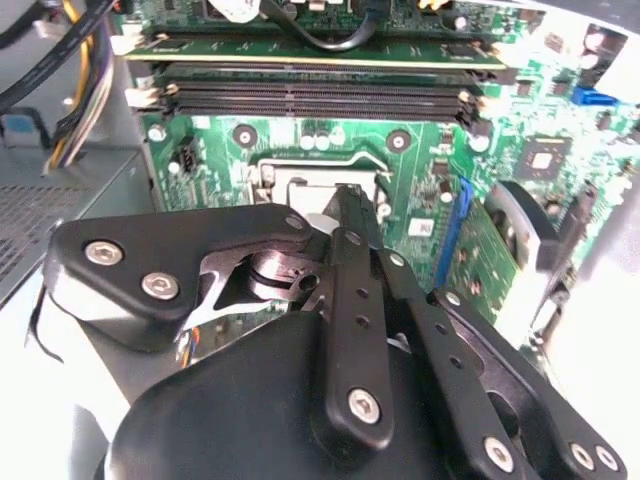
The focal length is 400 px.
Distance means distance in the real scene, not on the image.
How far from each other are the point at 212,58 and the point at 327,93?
5.7 cm

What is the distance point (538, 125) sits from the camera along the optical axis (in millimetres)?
186

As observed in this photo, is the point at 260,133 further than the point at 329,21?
Yes

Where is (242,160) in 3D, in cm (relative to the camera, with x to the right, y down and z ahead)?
(-4.0, -4.0, 20.5)

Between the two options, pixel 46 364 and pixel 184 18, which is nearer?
pixel 46 364

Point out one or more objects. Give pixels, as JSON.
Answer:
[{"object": "cpu", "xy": [317, 215]}]

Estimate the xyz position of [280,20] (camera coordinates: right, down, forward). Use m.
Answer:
(-0.014, -0.079, 0.143)

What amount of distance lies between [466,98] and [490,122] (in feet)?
0.052

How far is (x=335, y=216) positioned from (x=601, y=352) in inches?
7.89

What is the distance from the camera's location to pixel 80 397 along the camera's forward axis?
7.2 centimetres

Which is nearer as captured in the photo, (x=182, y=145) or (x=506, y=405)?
(x=506, y=405)

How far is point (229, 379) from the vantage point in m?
0.066

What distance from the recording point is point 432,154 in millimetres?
198

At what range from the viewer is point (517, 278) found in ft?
0.495

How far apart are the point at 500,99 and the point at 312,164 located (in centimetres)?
9.0

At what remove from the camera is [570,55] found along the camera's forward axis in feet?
0.369

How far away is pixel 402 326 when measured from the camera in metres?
0.099

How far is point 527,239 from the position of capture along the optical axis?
0.495 feet
